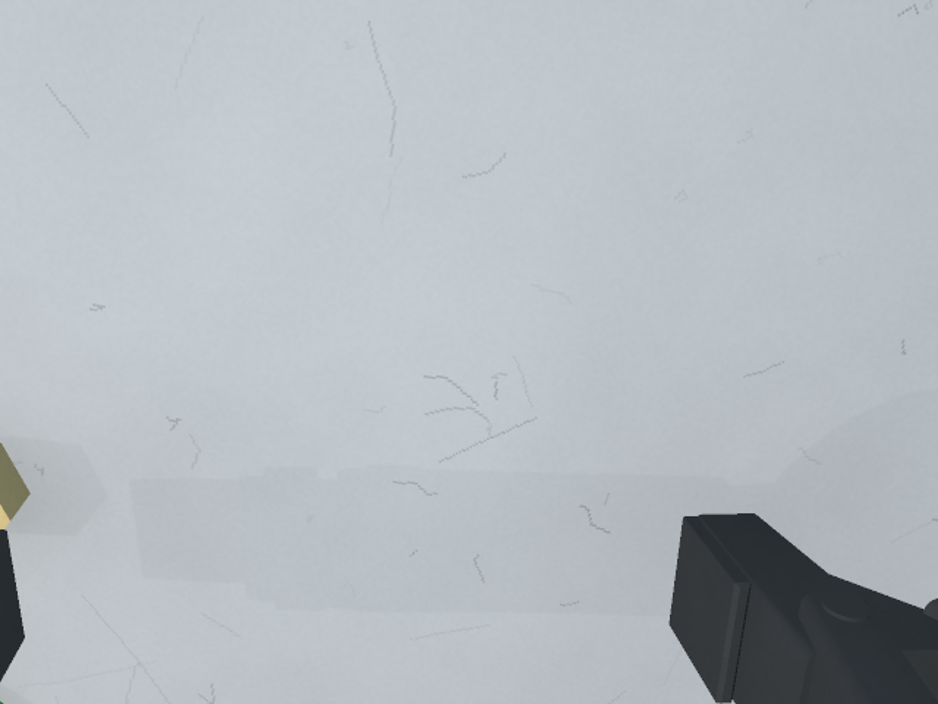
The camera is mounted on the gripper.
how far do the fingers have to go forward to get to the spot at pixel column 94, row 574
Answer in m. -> 0.016 m.
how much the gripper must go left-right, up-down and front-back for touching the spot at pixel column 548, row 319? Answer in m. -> 0.029 m right, 0.033 m up and 0.016 m forward.
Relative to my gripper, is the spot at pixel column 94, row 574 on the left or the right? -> Left.
